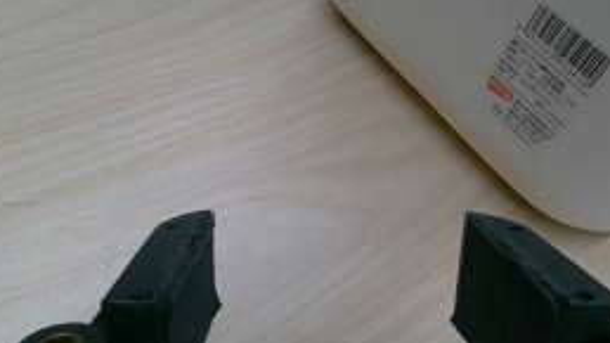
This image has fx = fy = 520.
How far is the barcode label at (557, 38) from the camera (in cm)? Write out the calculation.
Actual size ≈ 2.4 cm
Opposite edges: (530, 17), (602, 74)
Size in the image = √((602 - 530)² + (74 - 17)²) = 92 px
Depth = focal length · actual size / size in the image = 520 · 2.4 / 92 = 13.6 cm
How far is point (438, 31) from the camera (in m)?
0.164
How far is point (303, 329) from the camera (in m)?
0.145
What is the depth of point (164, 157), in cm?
17.1
